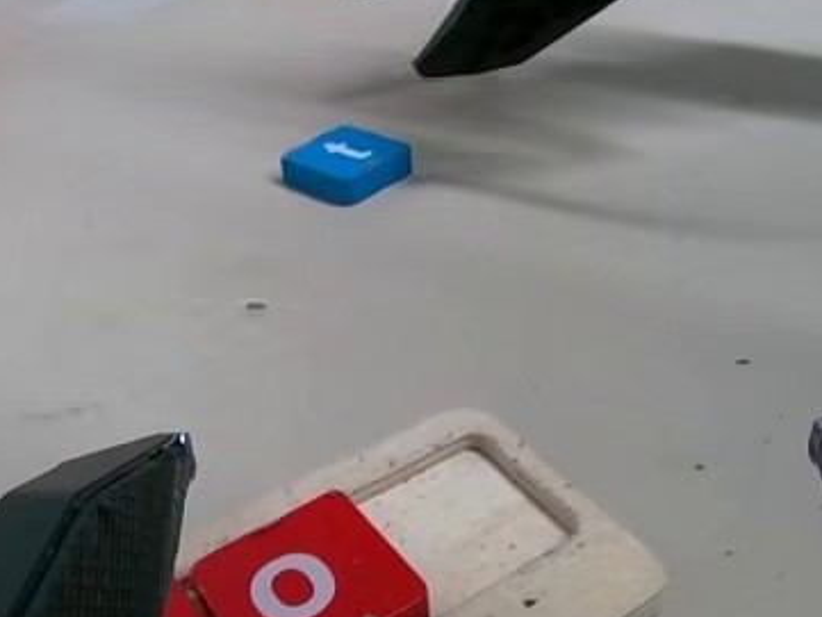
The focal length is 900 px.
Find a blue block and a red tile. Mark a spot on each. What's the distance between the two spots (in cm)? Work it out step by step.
Blue block: at (347, 162), depth ≈ 27.8 cm
Red tile: at (313, 590), depth ≈ 15.2 cm
Gap in the image plane ≈ 10.7 cm
Depth gap = 27.8 − 15.2 = 12.6 cm
Straight-line distance = √(gap in the image plane² + depth gap²) = √(10.7² + 12.6²) = 16.5 cm
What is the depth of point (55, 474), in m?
0.08
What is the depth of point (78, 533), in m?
0.07
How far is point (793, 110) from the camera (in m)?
0.33
